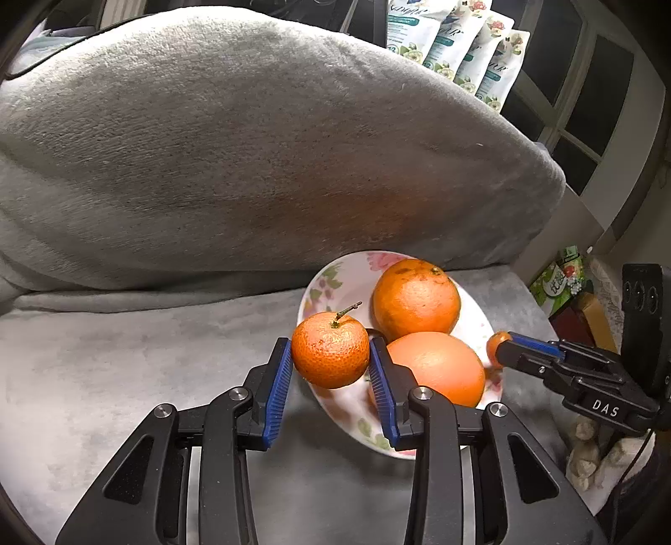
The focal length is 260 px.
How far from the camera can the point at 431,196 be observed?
188 millimetres

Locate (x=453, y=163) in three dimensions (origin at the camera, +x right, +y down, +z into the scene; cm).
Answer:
(9.4, -8.9, 16.8)

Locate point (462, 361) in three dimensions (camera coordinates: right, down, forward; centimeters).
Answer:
(7.5, 4.7, 12.9)

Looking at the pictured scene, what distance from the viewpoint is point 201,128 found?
0.090m

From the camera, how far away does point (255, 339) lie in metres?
0.176

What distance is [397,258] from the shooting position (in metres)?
0.235

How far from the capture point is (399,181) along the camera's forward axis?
162 mm

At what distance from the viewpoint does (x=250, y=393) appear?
78mm

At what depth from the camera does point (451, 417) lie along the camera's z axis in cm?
6.4

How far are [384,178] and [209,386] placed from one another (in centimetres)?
17.6

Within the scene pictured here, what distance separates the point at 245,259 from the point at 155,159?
0.093 meters

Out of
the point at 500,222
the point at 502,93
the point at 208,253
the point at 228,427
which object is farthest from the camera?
the point at 502,93

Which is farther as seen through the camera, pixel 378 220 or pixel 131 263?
pixel 378 220

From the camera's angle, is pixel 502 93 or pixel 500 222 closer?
pixel 500 222

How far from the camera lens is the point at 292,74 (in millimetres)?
89

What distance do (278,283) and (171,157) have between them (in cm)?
13.4

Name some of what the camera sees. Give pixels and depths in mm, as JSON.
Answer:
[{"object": "floral plate", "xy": [331, 281], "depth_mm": 199}, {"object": "stemmed mandarin", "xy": [331, 350], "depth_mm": 102}]

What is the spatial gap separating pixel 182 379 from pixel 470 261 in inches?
12.99
